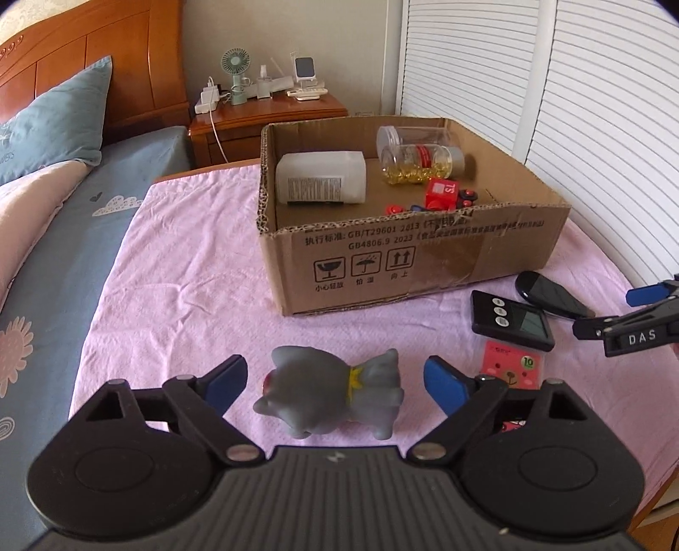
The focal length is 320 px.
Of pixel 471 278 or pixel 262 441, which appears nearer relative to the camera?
pixel 262 441

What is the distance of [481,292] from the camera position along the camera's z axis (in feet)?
0.767

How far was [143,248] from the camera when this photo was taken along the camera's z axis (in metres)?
0.289

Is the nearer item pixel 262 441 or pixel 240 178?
pixel 262 441

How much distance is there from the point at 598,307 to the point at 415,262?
0.207 m

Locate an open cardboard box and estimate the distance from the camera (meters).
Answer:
(425, 254), 0.210 meters

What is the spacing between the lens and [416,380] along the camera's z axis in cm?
19.4

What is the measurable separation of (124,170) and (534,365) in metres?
0.874

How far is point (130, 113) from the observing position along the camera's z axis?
2.570 feet

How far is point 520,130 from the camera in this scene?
1.852 feet

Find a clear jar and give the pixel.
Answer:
(412,136)

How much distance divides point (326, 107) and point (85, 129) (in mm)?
737

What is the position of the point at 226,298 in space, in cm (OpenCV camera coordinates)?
(-8.8, 1.1, 24.3)

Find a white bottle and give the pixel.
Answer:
[321,178]

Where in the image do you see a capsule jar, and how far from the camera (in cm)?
[420, 163], 31.5 cm

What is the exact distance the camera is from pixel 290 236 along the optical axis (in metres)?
0.176

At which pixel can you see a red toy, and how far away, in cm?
[441, 195], 26.8 cm

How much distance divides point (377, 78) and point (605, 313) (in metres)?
1.276

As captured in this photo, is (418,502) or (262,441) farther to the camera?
(262,441)

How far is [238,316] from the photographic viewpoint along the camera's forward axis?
0.230 metres

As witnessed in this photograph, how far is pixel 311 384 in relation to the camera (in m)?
0.139

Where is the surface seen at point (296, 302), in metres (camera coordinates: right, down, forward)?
(-0.027, 0.012, 0.216)

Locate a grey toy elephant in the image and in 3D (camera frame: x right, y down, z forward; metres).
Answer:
[331, 394], at (-0.002, 0.051, 0.140)
